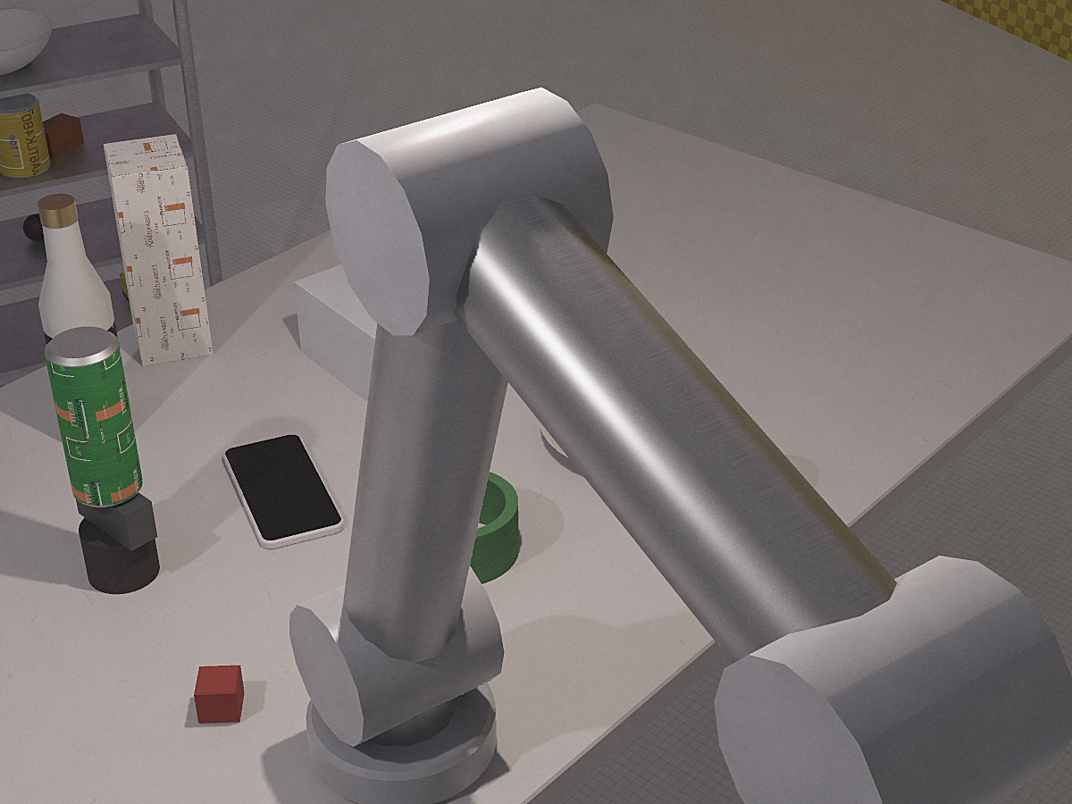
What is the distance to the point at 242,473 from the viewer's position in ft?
4.687

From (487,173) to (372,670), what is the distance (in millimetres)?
393

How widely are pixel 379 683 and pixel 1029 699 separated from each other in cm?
50.0

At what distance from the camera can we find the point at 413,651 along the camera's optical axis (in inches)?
41.71

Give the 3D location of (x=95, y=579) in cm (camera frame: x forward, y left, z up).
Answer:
(130.6, 34.6, -13.9)

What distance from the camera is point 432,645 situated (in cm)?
106.4

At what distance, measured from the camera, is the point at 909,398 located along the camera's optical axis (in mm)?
1530

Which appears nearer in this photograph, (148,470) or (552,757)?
(552,757)

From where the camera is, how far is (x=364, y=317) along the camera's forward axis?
4.953 feet

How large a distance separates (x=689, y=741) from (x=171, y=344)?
2.966 ft

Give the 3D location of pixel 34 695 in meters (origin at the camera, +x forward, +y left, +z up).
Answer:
(1.213, 0.366, -0.214)

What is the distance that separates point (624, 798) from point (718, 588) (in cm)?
140.2

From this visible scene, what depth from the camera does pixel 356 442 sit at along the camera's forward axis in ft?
4.854

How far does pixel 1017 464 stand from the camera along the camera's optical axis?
261.8cm

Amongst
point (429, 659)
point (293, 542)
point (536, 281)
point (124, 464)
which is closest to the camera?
point (536, 281)

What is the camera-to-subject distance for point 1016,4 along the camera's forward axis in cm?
411.7
